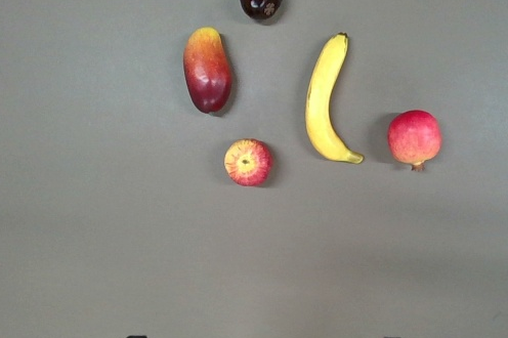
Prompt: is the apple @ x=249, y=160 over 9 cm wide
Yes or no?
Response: No.

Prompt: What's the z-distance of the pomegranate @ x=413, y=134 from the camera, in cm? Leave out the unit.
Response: 55.4

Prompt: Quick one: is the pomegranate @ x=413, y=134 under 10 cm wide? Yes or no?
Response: Yes.

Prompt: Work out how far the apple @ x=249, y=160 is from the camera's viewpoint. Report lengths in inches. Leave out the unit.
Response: 22.8

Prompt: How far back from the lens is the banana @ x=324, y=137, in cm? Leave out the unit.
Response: 59.4

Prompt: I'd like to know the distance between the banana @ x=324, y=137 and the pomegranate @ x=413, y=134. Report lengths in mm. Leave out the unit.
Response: 128

